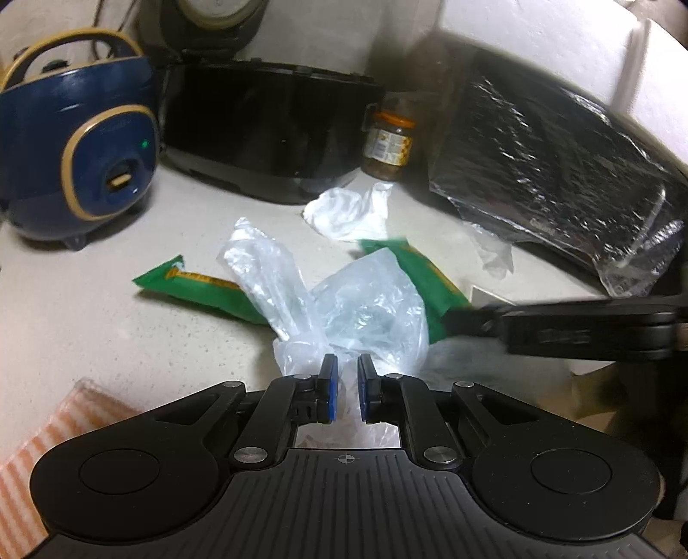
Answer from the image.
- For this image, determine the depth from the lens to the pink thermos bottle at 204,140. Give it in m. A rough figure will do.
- I'd need a view that shows the pink thermos bottle, and this one doesn't.
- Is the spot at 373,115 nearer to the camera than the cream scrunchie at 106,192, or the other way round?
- I can't spot any cream scrunchie.
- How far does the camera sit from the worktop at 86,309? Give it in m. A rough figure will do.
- Seen from the camera, the worktop at 86,309 lies at a depth of 0.20 metres.
